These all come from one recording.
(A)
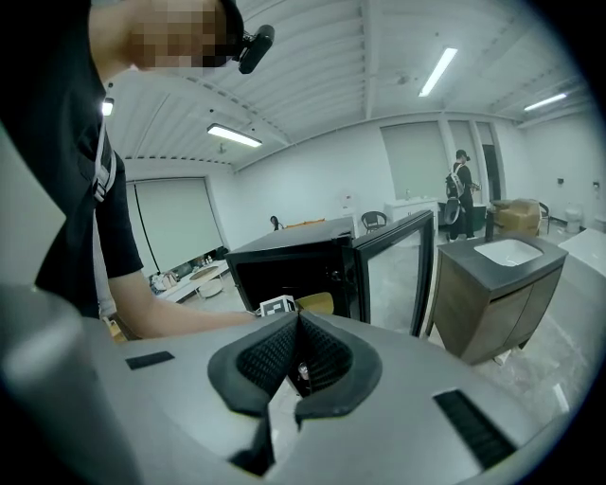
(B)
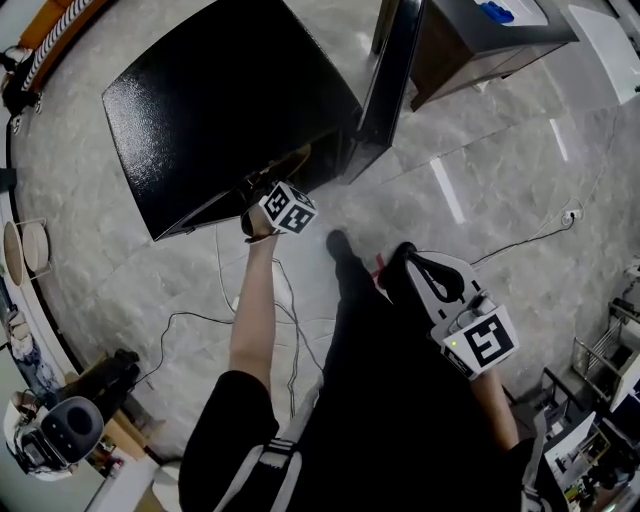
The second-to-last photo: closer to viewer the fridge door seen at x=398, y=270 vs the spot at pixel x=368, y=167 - the fridge door seen at x=398, y=270
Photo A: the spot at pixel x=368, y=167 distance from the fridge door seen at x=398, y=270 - 3.44 m
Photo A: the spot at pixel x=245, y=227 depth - 4.31 m
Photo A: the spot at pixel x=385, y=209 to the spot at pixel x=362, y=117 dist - 2.25 m
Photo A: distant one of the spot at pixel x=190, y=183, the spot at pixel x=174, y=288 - the spot at pixel x=190, y=183
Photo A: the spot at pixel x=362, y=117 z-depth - 2.59 m
